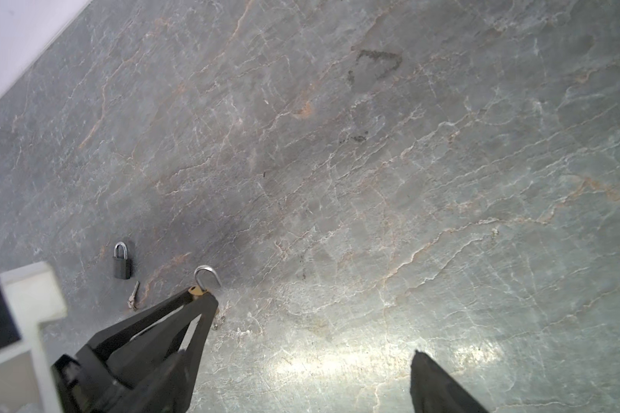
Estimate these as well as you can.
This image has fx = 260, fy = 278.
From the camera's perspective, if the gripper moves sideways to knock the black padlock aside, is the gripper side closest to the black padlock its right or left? Left.
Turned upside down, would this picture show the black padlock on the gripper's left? No.
